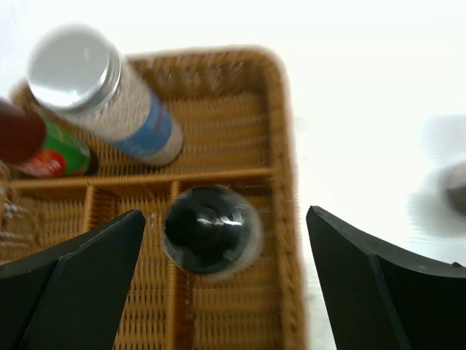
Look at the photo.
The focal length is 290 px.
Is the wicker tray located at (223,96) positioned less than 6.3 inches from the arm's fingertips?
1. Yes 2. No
2
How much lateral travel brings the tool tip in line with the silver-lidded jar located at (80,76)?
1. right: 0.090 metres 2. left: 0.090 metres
2
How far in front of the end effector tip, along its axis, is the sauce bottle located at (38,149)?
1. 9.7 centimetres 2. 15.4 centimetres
1
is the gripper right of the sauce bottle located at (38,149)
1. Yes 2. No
1
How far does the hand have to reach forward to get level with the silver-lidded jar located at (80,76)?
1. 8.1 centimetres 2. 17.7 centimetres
1
